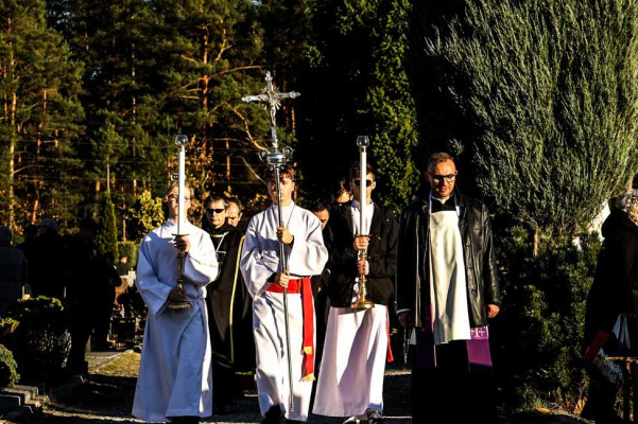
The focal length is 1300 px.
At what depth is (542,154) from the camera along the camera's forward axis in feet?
39.9

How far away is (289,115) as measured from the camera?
66.6 m

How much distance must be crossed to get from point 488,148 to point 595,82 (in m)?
1.15

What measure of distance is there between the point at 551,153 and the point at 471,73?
1051 millimetres

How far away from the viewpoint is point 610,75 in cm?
1214

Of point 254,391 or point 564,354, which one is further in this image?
point 254,391

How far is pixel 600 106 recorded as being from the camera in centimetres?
1210

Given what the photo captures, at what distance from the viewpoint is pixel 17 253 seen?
51.8 ft

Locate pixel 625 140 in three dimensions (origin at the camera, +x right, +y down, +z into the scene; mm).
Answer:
(2854, -664, 12179)

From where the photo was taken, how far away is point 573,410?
37.5 feet

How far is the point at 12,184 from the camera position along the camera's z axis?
5767 cm

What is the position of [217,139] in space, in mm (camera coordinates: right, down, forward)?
(-4819, -3434, 61343)

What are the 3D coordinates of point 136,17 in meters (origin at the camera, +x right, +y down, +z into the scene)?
(-8.75, -9.33, 62.33)

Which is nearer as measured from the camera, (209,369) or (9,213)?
(209,369)

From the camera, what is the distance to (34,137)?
6200 centimetres

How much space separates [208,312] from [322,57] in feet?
106

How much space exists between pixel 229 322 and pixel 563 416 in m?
3.21

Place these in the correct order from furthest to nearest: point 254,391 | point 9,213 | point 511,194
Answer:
point 9,213, point 254,391, point 511,194

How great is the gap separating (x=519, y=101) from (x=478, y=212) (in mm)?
2546

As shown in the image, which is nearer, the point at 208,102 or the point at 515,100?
the point at 515,100

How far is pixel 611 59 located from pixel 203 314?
4497 mm

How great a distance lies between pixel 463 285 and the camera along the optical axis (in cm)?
967

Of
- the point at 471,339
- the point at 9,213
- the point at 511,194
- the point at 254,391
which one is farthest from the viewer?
the point at 9,213
